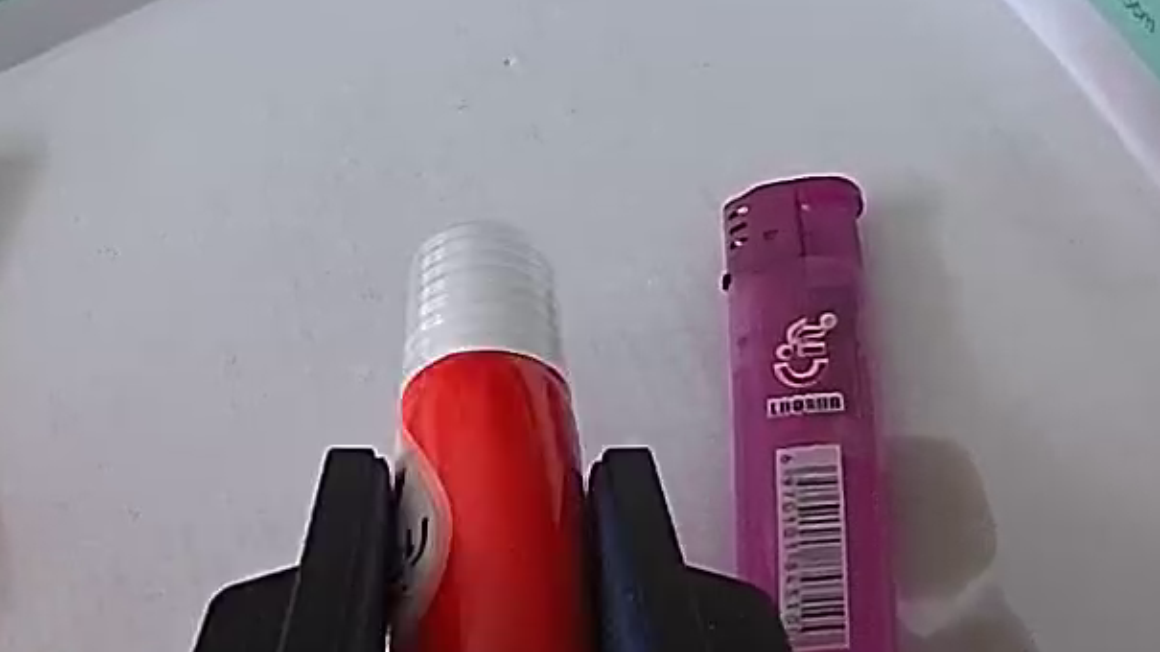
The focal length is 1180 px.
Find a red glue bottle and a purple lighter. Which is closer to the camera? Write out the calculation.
Red glue bottle: at (495, 535), depth ≈ 10.8 cm
Purple lighter: at (808, 420), depth ≈ 14.2 cm
Comparison: 10.8 < 14.2
Closer to the camera: red glue bottle
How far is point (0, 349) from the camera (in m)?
0.200
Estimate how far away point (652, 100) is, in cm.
19.6
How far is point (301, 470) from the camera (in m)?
0.170
